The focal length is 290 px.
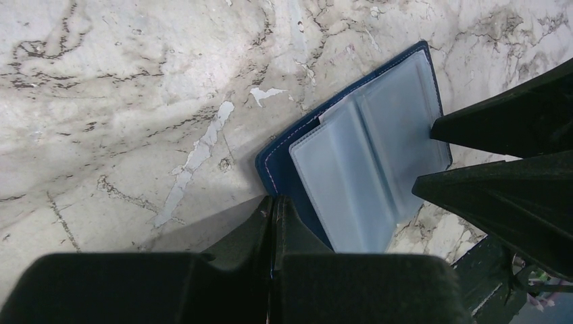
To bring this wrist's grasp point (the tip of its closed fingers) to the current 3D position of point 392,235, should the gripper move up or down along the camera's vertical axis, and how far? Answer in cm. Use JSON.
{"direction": "down", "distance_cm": 3.0}

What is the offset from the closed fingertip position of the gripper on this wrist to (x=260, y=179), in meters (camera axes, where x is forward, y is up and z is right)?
(0.000, 0.011, -0.007)

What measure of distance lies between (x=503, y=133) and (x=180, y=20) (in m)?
0.20

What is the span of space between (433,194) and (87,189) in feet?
0.55

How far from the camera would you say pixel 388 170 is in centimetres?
18.8

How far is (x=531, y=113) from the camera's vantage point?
0.17 meters

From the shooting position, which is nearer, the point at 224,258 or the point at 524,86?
the point at 224,258

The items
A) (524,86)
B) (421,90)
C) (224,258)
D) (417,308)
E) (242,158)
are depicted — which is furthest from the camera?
(421,90)

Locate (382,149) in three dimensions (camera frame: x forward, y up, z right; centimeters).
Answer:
(18.3, 1.0, 5.8)

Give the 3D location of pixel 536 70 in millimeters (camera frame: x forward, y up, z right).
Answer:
(334, 110, 286)

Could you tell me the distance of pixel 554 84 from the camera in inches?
6.25

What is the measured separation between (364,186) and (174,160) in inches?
4.25

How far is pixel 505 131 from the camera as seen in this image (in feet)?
0.61

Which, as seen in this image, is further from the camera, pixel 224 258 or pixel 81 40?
pixel 81 40

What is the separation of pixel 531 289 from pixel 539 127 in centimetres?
29.2

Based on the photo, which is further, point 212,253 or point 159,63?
point 159,63

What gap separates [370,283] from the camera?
0.03 meters

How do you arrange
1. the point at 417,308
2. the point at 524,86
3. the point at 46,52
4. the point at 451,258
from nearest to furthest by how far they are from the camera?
the point at 417,308 < the point at 46,52 < the point at 524,86 < the point at 451,258

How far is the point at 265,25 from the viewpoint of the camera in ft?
0.47

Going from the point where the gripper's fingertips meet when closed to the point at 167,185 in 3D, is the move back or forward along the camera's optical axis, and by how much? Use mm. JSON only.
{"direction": "back", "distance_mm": 24}

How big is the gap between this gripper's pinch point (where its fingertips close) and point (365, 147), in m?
0.07

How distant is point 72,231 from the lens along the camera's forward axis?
108 millimetres

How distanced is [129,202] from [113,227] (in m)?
0.01

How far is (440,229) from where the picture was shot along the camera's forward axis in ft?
0.82

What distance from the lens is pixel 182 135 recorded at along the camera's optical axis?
0.13m

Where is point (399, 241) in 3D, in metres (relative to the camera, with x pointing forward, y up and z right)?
(0.218, -0.057, 0.082)

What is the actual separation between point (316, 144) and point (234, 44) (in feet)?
0.20
